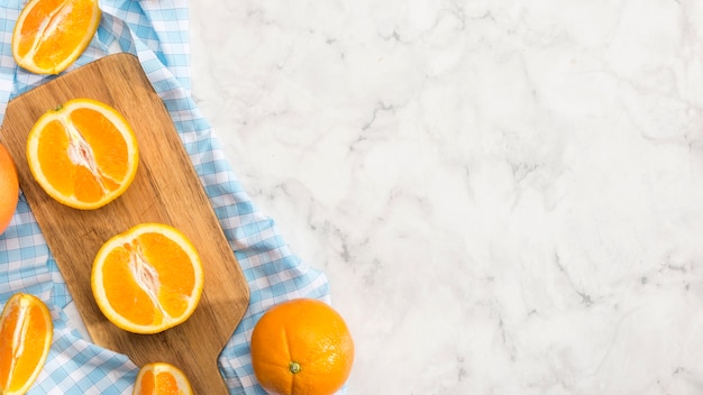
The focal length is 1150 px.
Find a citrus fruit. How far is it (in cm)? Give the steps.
Location: (83, 154)
Opposite edges: (33, 127), (133, 180)
Span in pixels = √((133 - 33)² + (180 - 127)²) = 113 px
Physical span ≈ 7.5 cm
Distance from the camera = focal length × physical span / span in pixels = 1150 × 7.5 / 113 = 76.3 cm
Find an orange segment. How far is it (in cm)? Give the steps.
Location: (147, 278)
Opposite edges: (98, 304), (198, 254)
Span in pixels = √((198 - 98)² + (304 - 254)²) = 112 px
Physical span ≈ 7.5 cm
Distance from the camera = focal length × physical span / span in pixels = 1150 × 7.5 / 112 = 77.0 cm
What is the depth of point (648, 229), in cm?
83.7
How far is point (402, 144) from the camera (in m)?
0.822
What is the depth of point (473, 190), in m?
0.825
